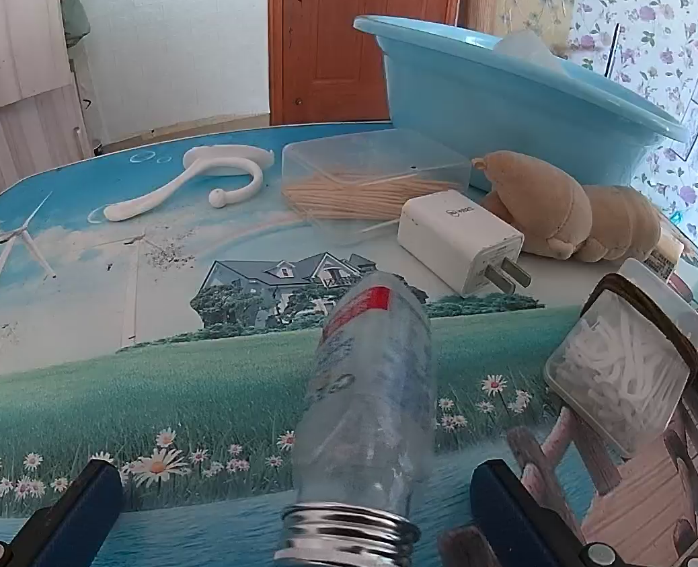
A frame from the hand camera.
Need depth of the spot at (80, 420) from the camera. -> About 10.9 centimeters
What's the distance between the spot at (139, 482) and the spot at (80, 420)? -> About 3.3 centimeters
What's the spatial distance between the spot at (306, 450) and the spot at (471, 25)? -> About 196.4 centimeters
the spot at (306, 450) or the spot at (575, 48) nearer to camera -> The spot at (306, 450)
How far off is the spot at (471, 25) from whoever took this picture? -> About 153.0 centimeters
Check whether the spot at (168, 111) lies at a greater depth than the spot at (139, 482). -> Yes
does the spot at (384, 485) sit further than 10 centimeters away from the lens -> No
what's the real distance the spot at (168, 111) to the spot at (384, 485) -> About 163.1 centimeters
